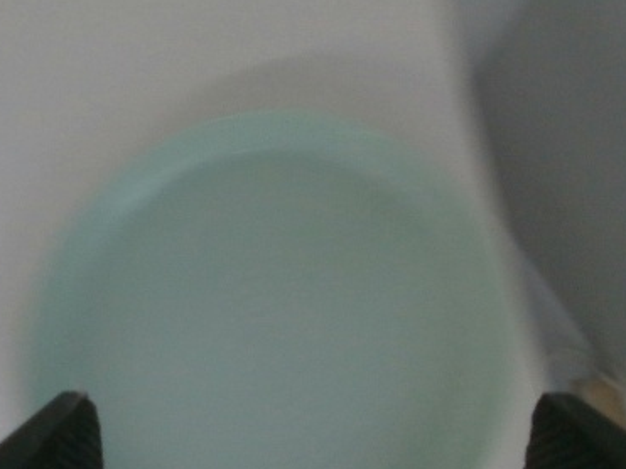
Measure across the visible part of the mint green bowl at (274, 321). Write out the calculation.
Real span ≈ 19.1 cm
Opposite edges: (34, 330), (509, 326)
Span in the image = √((509 − 34)² + (330 − 326)²) = 475 px
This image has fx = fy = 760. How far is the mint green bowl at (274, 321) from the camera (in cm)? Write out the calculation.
Depth = focal length × real span / span in the image = 760 × 19.1 / 475 = 30.6 cm
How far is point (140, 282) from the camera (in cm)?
31.6
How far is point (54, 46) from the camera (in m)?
0.333
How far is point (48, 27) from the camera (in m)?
0.335
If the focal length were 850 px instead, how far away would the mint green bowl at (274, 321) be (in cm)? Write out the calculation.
Depth = focal length × real span / span in the image = 850 × 19.1 / 475 = 34.2 cm
